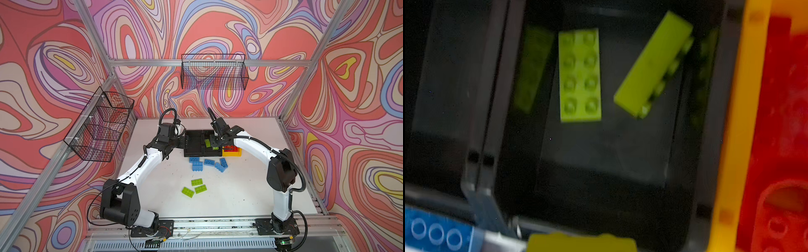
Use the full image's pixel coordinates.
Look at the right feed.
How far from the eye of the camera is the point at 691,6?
0.186 metres

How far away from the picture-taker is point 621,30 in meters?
0.218

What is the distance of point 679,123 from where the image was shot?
0.658 feet

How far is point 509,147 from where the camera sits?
159 mm

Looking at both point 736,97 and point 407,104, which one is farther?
point 407,104

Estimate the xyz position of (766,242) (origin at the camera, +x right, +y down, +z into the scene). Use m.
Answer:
(0.091, 0.063, 0.178)

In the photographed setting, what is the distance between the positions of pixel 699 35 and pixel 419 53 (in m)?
0.224

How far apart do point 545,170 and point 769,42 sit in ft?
0.549

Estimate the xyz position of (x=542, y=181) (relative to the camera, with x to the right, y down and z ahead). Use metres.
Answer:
(-0.052, 0.041, 0.221)

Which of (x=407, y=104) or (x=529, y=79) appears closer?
(x=529, y=79)

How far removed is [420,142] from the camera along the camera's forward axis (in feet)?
0.756

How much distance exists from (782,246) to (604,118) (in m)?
0.129

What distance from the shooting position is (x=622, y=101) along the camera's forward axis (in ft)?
0.612

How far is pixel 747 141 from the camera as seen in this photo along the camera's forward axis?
0.455ft

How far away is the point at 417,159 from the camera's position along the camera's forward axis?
0.756 feet

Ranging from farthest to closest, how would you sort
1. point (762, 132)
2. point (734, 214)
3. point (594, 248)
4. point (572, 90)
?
1. point (572, 90)
2. point (762, 132)
3. point (734, 214)
4. point (594, 248)

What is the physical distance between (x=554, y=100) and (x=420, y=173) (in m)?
0.130

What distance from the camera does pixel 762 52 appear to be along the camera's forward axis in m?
0.139

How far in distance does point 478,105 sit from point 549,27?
7.5cm

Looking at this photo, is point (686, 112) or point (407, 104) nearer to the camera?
point (686, 112)

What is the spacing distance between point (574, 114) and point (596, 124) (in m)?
0.020

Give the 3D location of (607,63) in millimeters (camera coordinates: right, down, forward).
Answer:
(-1, -46, 218)

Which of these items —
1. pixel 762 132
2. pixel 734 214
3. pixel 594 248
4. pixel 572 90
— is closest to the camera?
pixel 594 248
